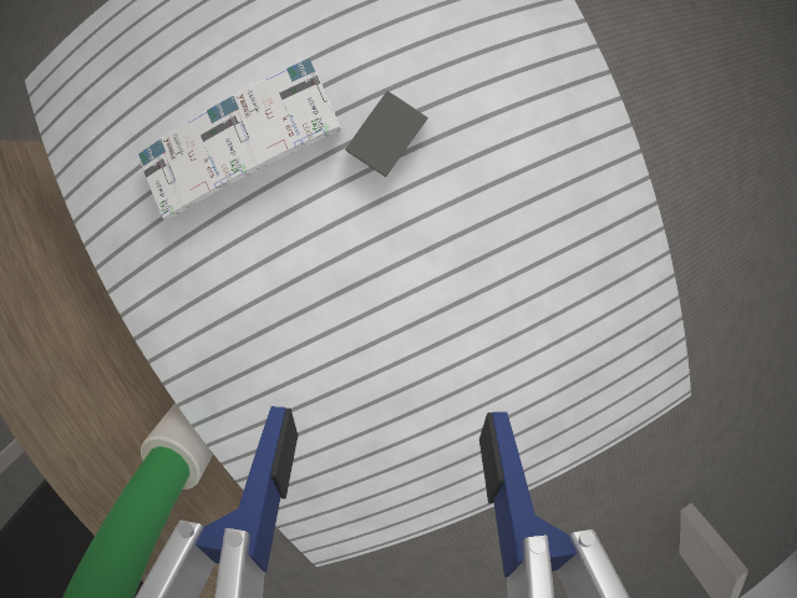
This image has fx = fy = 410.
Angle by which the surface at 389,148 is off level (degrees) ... 0
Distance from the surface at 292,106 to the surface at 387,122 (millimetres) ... 90
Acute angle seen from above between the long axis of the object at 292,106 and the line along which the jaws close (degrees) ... 24
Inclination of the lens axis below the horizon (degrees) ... 74
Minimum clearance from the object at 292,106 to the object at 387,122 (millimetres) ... 16
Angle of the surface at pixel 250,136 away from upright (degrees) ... 90
